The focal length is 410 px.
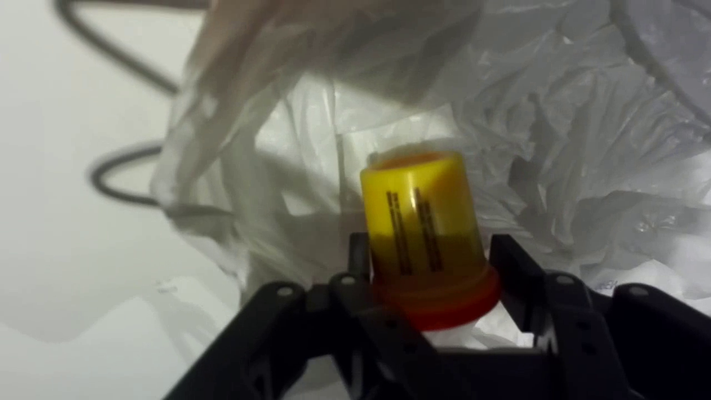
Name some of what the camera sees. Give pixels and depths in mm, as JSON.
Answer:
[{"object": "tub", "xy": [422, 221], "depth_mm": 140}]

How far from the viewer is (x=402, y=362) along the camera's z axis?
0.274ft

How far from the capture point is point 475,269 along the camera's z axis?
0.142m

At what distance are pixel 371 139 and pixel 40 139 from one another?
133 millimetres

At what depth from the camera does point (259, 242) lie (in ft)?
0.556

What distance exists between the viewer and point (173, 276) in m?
0.205

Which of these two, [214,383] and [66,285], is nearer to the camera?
[214,383]

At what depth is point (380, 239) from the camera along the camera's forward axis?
147 mm

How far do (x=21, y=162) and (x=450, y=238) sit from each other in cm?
17.6

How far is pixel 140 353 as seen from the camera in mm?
236

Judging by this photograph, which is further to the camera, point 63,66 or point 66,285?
point 66,285

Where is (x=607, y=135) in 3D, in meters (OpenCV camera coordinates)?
(0.101, -0.027, 0.164)

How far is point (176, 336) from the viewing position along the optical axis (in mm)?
229

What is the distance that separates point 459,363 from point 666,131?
140mm

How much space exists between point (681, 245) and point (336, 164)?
6.61 inches

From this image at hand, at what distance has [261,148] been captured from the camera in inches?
6.21

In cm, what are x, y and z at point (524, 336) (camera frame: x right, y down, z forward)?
(8.9, 7.1, 21.6)

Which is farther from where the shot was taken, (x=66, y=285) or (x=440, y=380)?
(x=66, y=285)
